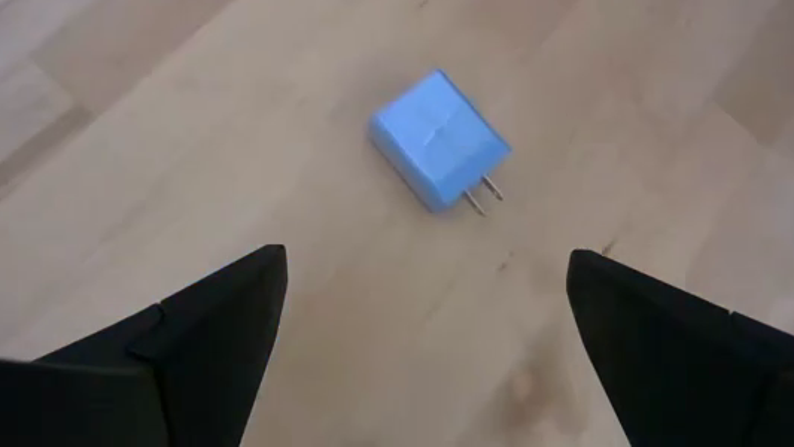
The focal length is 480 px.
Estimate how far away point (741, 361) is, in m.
0.061
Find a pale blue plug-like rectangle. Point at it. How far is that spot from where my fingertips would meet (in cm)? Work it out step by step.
Where the fingertips would meet: at (424, 268), depth ≈ 11.0 cm
Pale blue plug-like rectangle: at (438, 140), depth ≈ 23.0 cm
Forward = object depth - fingertip depth = 23.0 - 11.0 = 12.0 cm
Right of the fingertips ≈ 1.8 cm
Down from the fingertips ≈ -3.9 cm
Distance = √(forward² + right² + down²) = √(12.0² + 1.8² + (-3.9)²) = 12.7 cm
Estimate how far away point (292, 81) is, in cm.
25.5
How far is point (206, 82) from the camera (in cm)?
24.9
